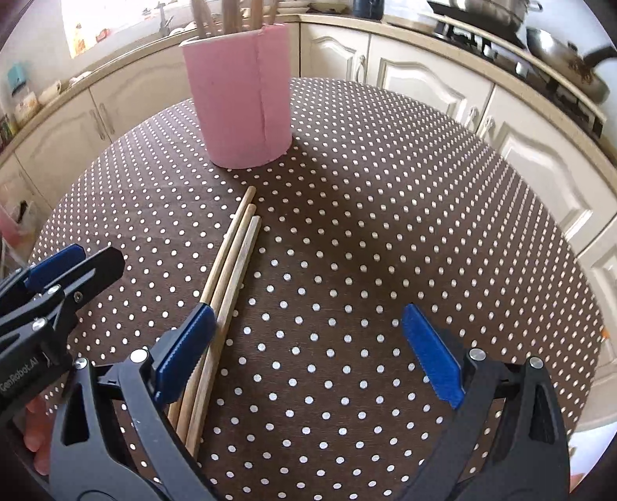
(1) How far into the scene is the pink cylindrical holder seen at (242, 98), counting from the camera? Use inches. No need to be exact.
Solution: about 5 inches
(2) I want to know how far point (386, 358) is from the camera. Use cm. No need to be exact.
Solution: about 11 centimetres
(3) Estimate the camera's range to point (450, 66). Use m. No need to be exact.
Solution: about 0.38 metres
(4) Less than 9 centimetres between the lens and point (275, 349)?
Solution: nope
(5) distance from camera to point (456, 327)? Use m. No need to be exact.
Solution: about 0.12 metres
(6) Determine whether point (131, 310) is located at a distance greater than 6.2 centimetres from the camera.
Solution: yep
